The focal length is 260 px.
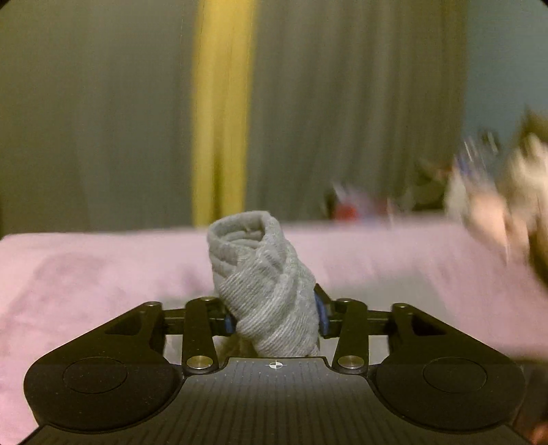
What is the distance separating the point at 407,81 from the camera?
1138 millimetres

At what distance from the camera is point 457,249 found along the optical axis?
0.537 metres

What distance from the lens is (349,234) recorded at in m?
0.566

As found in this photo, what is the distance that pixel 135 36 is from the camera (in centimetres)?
70.1

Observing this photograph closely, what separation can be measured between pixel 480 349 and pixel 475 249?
0.673 metres

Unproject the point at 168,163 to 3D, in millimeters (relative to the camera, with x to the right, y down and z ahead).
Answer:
(-467, -276, 996)

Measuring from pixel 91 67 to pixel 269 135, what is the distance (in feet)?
2.911

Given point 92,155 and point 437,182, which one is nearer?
point 92,155

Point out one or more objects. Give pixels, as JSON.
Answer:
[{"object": "pants", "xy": [264, 284]}]

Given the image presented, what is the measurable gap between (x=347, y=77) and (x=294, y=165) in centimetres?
53.0

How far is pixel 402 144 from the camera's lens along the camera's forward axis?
1.317 meters

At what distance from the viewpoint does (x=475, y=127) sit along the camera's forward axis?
1.233 meters

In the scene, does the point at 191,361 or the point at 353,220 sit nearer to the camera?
the point at 191,361

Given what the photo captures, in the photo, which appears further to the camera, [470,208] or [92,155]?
[92,155]

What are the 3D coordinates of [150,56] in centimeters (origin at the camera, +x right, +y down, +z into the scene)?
(-52.0, -70.2, 77.1)

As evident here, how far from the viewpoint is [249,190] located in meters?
1.150

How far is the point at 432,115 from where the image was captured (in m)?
1.267

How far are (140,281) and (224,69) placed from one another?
0.923 m
